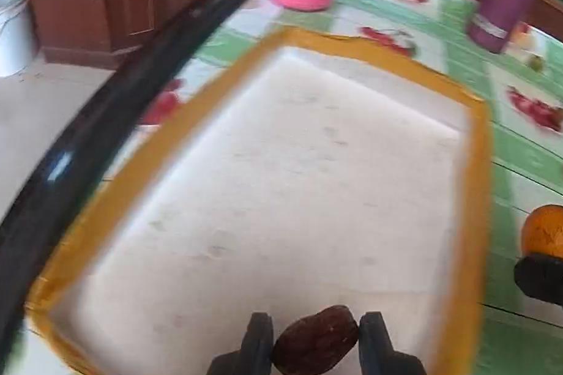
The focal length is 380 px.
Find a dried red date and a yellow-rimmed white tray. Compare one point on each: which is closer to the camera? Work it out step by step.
Dried red date: at (320, 339), depth ~ 11.2 cm
Yellow-rimmed white tray: at (324, 174), depth ~ 25.1 cm
Depths: 11.2 < 25.1
Answer: dried red date
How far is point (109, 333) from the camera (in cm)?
16.6
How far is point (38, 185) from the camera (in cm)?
19.9
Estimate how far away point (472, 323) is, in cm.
16.3
